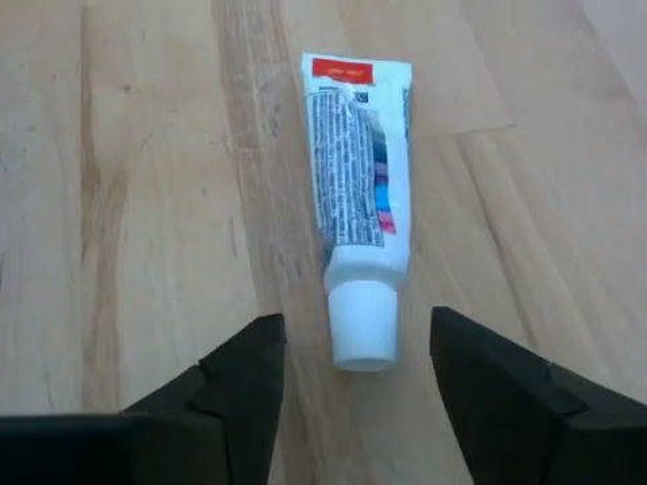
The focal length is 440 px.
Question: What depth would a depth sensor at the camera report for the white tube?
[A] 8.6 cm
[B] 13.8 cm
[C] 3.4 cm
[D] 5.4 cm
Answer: B

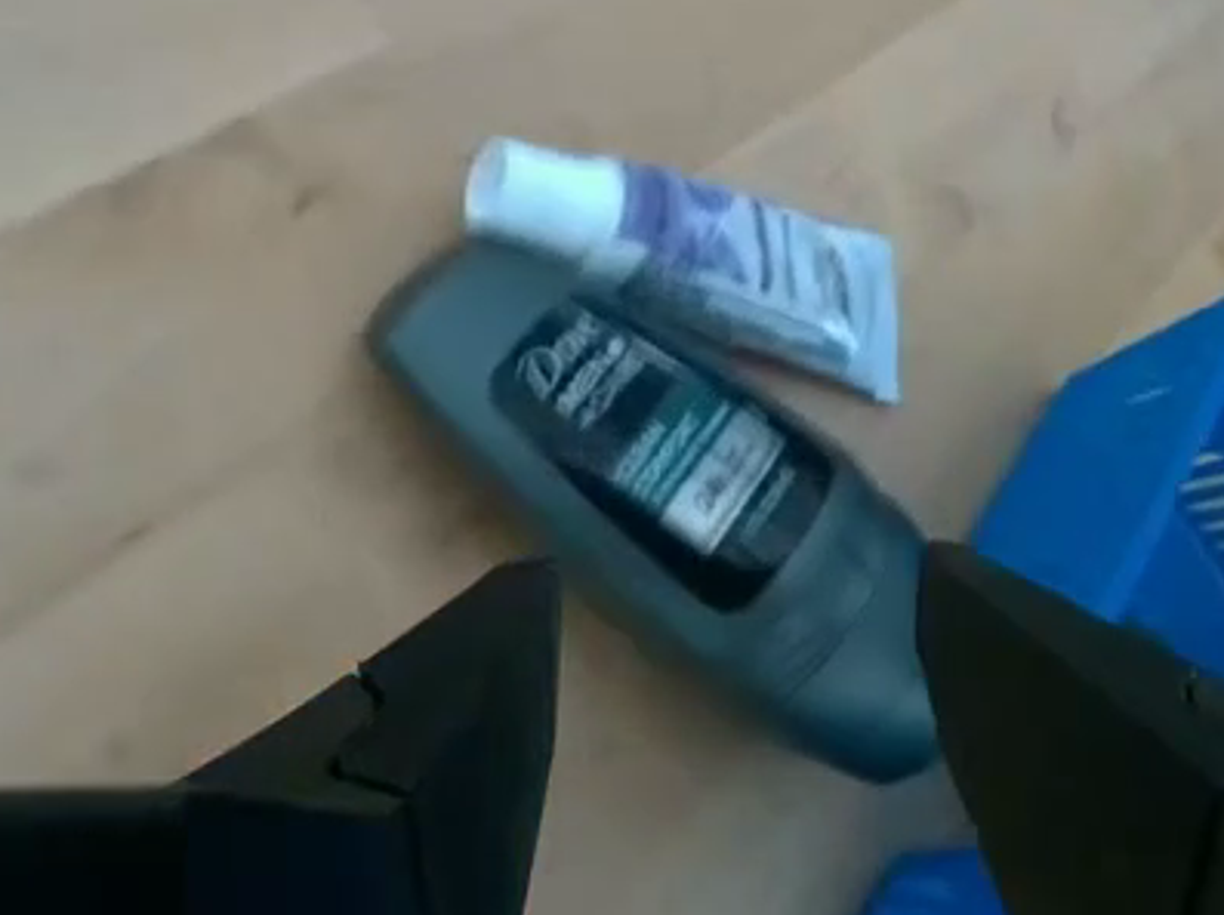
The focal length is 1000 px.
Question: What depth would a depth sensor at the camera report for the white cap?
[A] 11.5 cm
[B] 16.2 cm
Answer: B

